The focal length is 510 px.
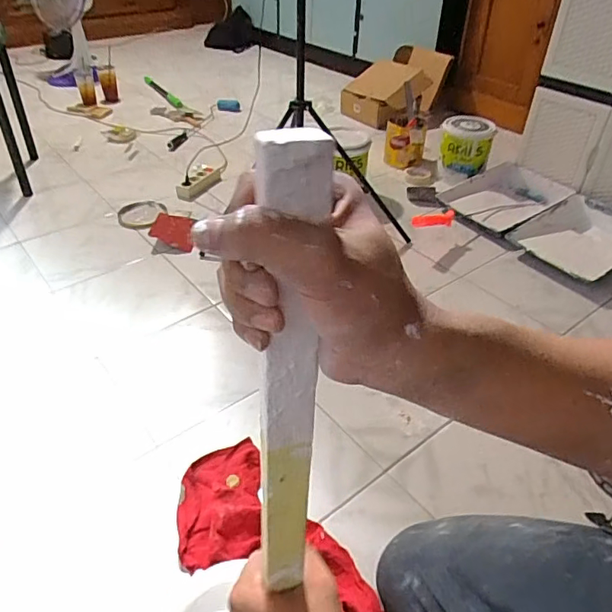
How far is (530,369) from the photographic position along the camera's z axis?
276 mm

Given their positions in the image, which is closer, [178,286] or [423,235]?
[178,286]

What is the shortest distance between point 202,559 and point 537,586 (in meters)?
0.49

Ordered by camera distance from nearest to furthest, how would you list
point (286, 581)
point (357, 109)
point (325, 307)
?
1. point (325, 307)
2. point (286, 581)
3. point (357, 109)

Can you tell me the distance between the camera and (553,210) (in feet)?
5.31

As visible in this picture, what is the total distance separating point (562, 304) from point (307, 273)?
1289mm

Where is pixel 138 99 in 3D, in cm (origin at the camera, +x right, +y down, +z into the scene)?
(-82.4, -101.4, 250.4)

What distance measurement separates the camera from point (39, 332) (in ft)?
3.88

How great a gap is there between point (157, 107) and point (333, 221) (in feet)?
8.29

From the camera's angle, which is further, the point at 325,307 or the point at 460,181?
the point at 460,181

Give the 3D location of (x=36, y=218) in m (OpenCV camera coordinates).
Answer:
(-0.912, -0.298, 1.729)

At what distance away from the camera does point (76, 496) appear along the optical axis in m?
0.87

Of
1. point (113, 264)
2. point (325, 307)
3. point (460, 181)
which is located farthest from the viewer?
point (460, 181)

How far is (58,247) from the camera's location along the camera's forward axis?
1433 mm

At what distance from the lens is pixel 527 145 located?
5.782ft

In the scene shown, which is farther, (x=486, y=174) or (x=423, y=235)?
(x=486, y=174)

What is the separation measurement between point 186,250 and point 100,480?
747mm

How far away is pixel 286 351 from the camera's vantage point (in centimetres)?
27.9

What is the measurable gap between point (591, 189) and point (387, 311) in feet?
5.55

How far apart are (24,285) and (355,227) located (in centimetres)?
131.9

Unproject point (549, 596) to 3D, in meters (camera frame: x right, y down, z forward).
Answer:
(0.248, 0.296, 0.520)

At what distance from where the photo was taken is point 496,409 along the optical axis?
0.29 m

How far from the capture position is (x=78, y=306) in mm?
1233
